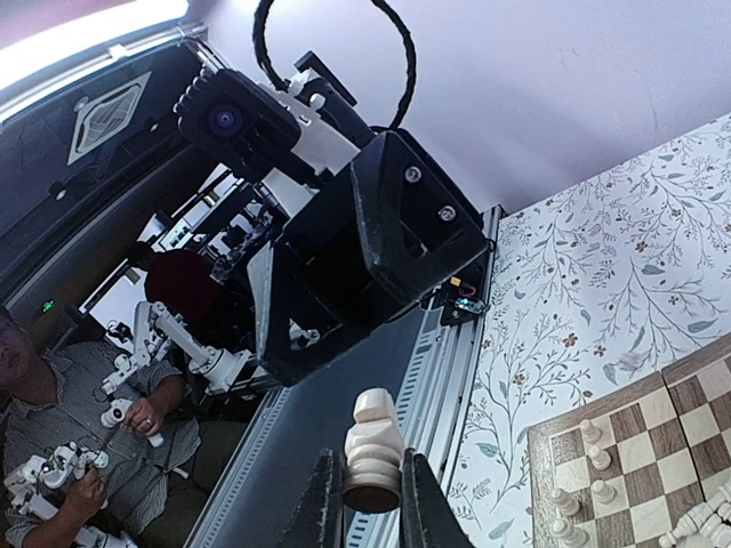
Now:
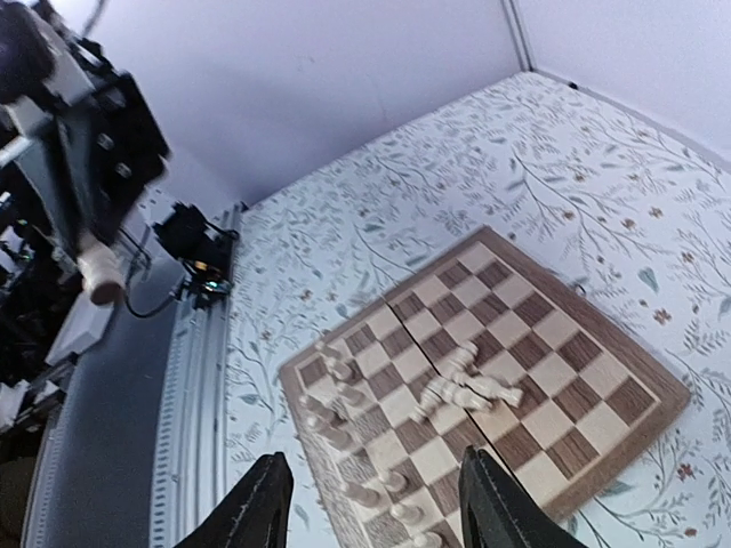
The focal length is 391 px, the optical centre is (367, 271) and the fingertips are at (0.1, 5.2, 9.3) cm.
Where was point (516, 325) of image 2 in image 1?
out of view
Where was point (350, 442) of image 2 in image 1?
[586, 544]
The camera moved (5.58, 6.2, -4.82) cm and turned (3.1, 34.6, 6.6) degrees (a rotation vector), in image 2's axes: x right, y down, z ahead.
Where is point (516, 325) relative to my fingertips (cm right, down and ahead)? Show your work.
Same point in image 1: out of view, so can't triangulate
Depth ≈ 32.5 cm
Right of the camera ≈ 13.2 cm
Down from the camera ≈ 4.8 cm
From the fingertips = (right, down, depth) − fingertips = (13.2, 4.8, 32.5) − (0.1, 5.2, 9.3) = (13.1, -0.4, 23.2) cm
Between the fingers? no
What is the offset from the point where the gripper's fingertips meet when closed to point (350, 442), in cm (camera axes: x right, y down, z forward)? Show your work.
Same point in image 1: (586, 544)
Lens distortion: too large to triangulate
Depth ≈ 31.8 cm
Right of the camera ≈ -1.5 cm
Down from the camera ≈ 14.9 cm
From the fingertips = (right, down, depth) − fingertips = (-1.5, 14.9, 31.8) − (0.1, 5.2, 9.3) = (-1.6, 9.7, 22.5) cm
Between the fingers? no
